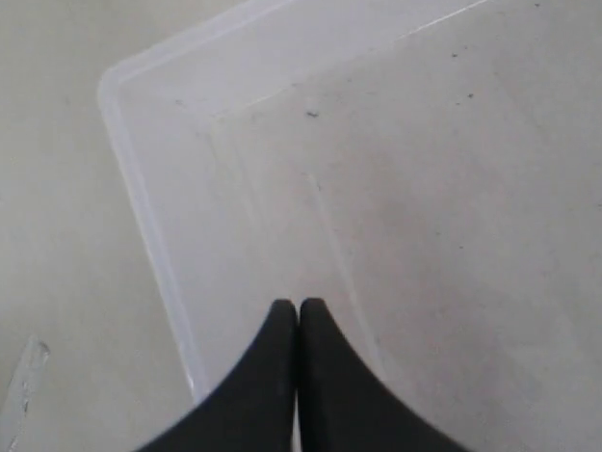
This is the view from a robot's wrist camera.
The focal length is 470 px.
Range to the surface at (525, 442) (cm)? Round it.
18
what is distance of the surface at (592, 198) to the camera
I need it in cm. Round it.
17
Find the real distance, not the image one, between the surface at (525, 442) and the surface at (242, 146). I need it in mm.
156
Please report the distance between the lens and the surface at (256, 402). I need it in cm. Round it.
7
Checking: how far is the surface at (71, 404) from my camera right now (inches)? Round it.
9
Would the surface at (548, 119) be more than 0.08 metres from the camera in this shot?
Yes.
